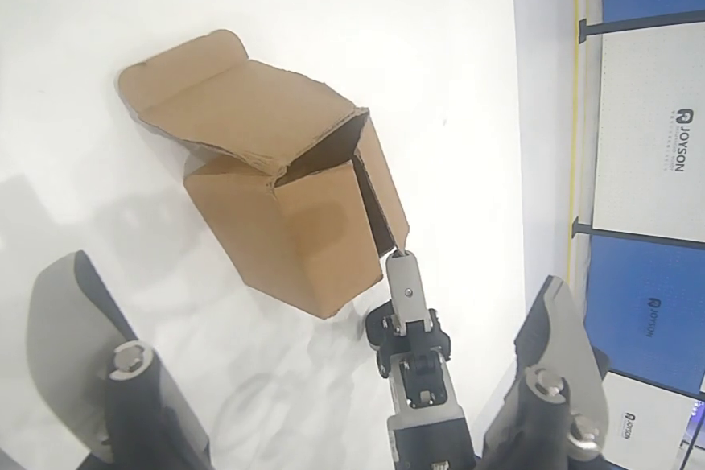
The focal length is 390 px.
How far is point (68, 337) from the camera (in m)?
0.083
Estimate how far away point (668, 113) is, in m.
2.318
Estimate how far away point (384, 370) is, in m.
0.282
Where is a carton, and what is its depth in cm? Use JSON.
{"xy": [296, 191], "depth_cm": 17.1}
